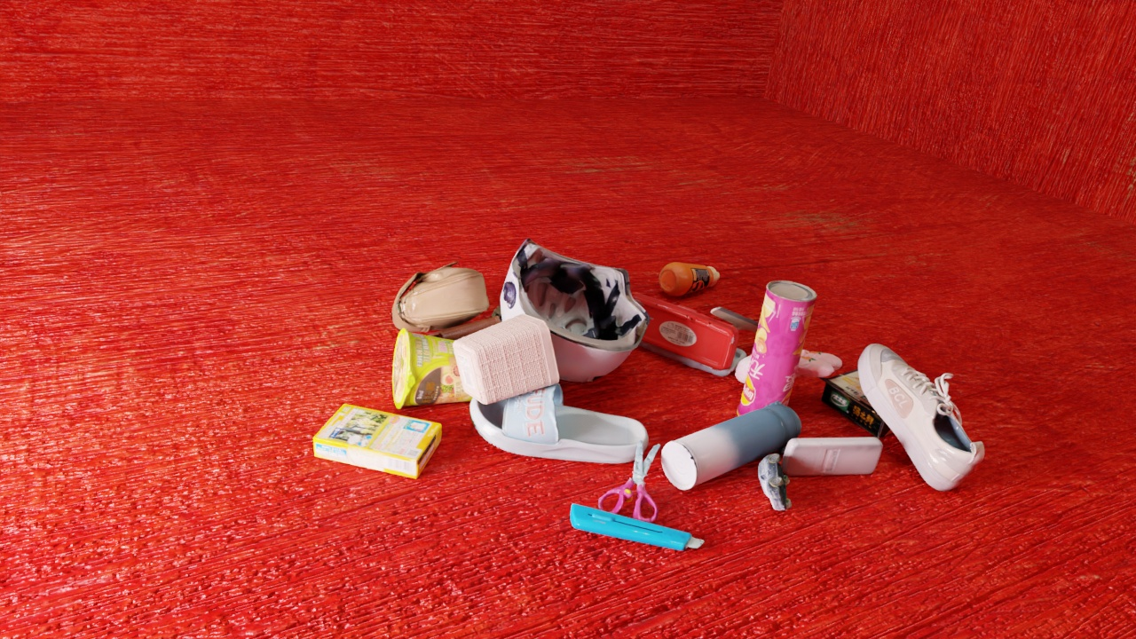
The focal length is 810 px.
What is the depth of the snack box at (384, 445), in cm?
104.0
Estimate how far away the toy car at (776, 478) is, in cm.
104.0
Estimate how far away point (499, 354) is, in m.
1.045
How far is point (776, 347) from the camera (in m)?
1.132
